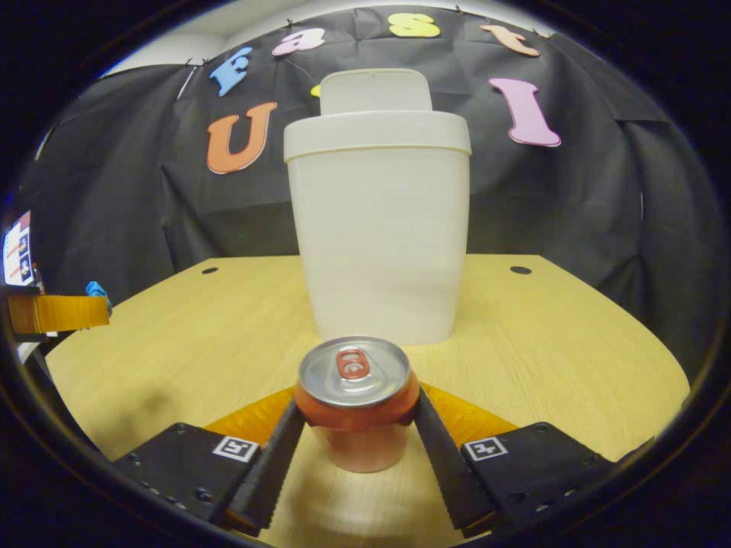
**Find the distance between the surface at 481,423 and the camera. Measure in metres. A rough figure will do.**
0.08 metres.

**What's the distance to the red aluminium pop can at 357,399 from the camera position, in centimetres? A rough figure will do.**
Around 10 centimetres.

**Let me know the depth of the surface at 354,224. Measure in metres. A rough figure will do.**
It's roughly 0.24 metres from the lens.

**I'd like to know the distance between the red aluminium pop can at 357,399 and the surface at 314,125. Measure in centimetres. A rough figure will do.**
26 centimetres

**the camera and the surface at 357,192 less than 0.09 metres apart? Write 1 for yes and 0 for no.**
0

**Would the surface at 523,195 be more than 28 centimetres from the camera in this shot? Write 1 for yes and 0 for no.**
1

